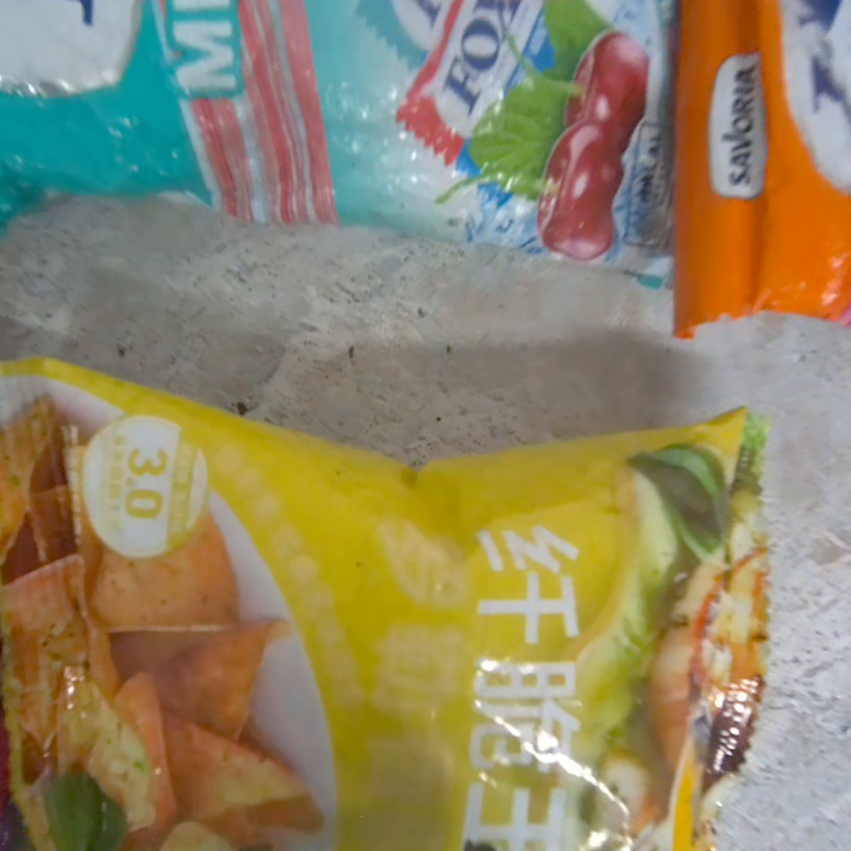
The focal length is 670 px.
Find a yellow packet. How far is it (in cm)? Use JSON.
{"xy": [337, 655], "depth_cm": 9.9}
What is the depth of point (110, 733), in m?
0.103
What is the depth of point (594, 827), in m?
0.104
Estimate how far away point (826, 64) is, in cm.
11.8
